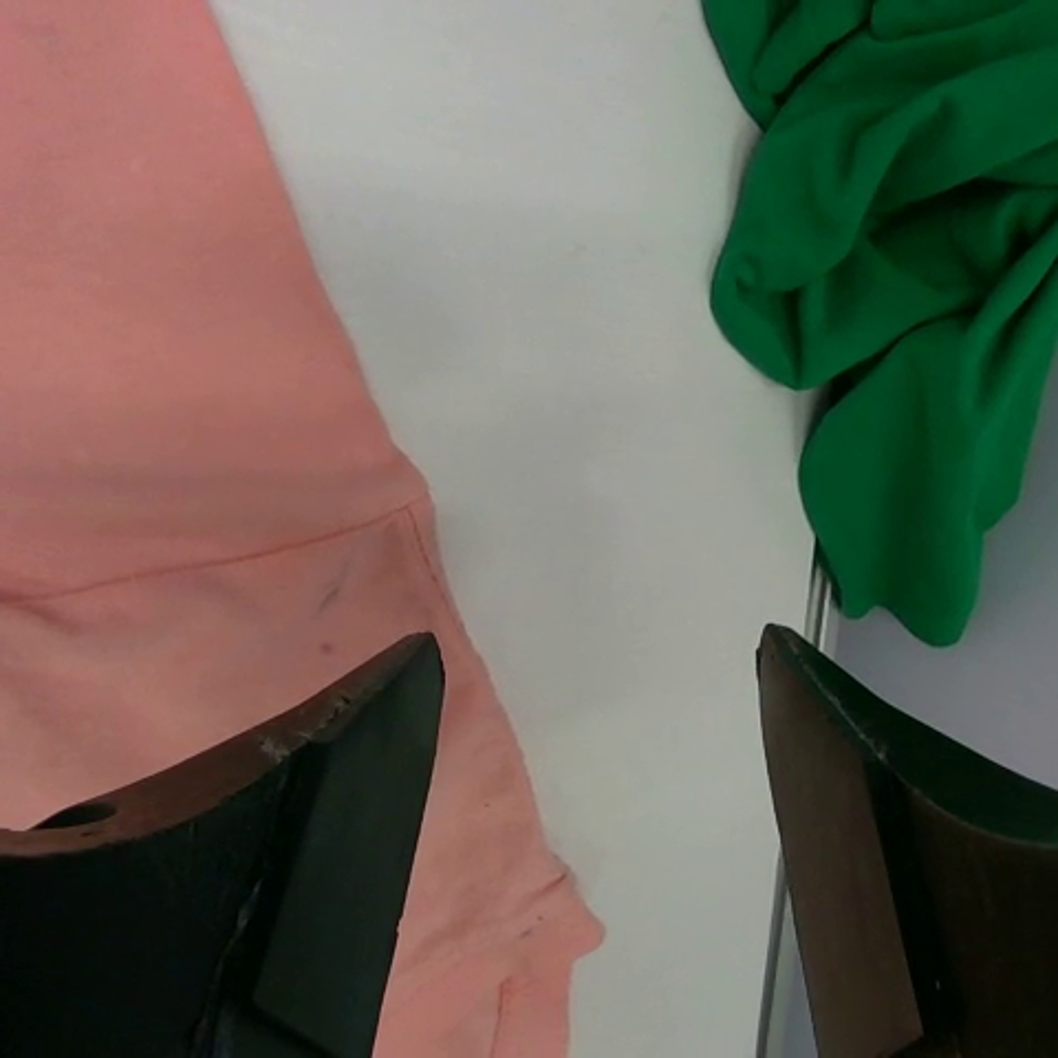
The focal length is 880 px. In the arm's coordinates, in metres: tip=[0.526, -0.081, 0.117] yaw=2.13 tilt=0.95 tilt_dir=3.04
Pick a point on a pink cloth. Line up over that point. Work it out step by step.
Pink cloth: pixel (177, 527)
Spot straight below the gripper: (411, 579)
Gap right in the picture ≈ -0.047 m
Gap up in the picture ≈ 0.017 m
Picture right, in the arm's axes = (cos(yaw), sin(yaw)) = (cos(2.13), sin(2.13)) = (-0.531, 0.848)
Picture up, in the arm's axes = (-sin(yaw), cos(yaw)) = (-0.848, -0.531)
Move = gap right × picture right + gap up × picture up = -0.047 × (-0.531, 0.848) + 0.017 × (-0.848, -0.531) = (0.011, -0.049) m
Goal = tip + move = (0.526, -0.081) + (0.011, -0.049) = (0.537, -0.130) m
Length of the move = √(0.011² + (-0.049)²) = 0.050 m
Lined up to begin with (within 0.02 m)? 0.050 ≥ 0.02, so no
